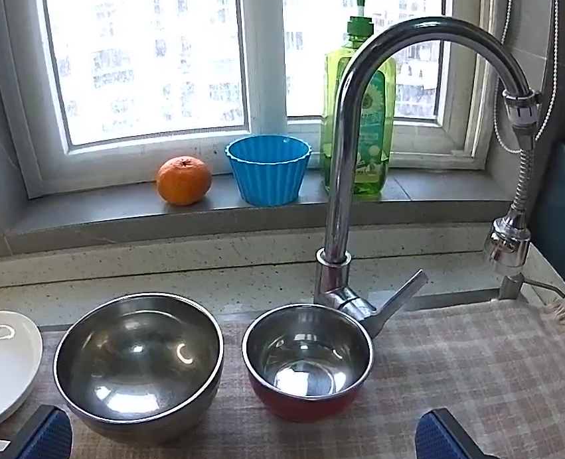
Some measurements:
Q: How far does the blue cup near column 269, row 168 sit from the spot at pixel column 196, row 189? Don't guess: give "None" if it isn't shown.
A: roughly 10.4cm
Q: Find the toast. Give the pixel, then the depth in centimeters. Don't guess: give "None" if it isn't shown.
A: None
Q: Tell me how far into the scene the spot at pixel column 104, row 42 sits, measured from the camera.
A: roughly 53.5cm
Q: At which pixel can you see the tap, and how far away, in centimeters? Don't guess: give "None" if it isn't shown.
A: column 346, row 162, 35.7cm
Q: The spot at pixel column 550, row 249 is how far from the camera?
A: roughly 54.5cm
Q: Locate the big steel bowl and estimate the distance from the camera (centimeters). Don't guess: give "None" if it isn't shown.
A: column 139, row 361, 34.3cm
